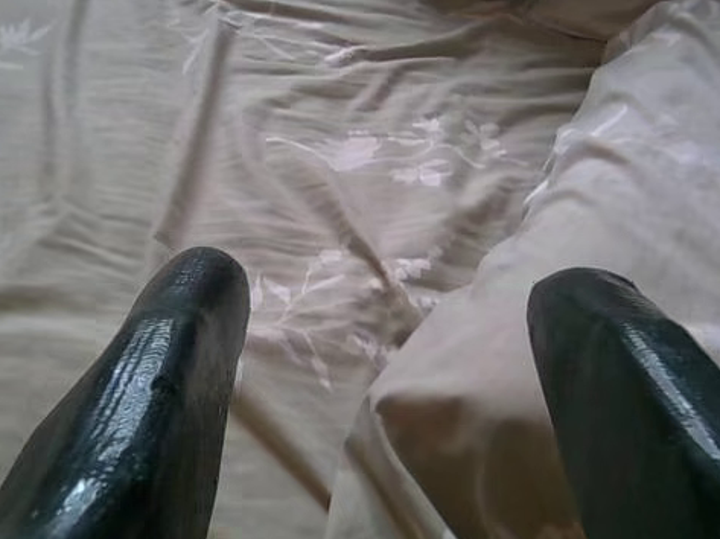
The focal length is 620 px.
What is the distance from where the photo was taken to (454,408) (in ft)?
1.031

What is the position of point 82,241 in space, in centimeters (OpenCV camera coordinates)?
(-20.2, -2.1, 44.0)

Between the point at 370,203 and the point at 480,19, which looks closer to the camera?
the point at 370,203

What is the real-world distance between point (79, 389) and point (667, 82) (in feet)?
1.825

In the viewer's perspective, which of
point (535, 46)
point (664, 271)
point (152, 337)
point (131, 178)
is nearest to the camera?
point (152, 337)

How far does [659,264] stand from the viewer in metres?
0.365

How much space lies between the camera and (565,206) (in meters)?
0.421

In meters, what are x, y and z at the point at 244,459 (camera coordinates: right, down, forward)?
(-0.067, 0.109, 0.352)

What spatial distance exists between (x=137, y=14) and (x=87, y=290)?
0.373m

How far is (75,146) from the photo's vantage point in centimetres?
50.4

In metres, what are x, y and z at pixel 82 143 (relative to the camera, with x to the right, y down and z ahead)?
(-0.234, -0.106, 0.508)

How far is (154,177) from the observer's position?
1.619 ft

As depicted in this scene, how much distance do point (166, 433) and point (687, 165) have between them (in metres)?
0.454

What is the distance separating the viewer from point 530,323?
0.110 metres

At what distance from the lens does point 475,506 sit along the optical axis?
0.312m

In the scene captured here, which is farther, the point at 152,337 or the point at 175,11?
the point at 175,11

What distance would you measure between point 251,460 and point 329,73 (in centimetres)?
41.8

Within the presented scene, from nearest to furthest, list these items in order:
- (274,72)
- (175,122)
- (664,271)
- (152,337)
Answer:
1. (152,337)
2. (664,271)
3. (175,122)
4. (274,72)

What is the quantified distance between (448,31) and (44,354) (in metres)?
0.559

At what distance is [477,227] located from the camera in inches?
20.10

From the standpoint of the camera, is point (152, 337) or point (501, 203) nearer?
point (152, 337)

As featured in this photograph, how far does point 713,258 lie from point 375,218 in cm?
24.0

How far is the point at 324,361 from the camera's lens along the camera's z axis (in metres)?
0.401
